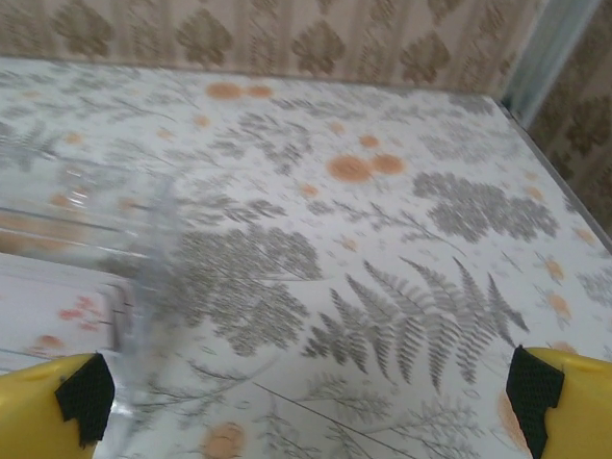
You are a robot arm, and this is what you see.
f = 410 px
The horizontal offset in the image from the tool tip to the tray at x=127, y=236 is 5.1 inches left.
The along-axis distance from the fingertips to the pale card at x=33, y=314 works out to 2.9 inches.
The distance from the camera to the tray at x=127, y=236 is 11.6 inches.
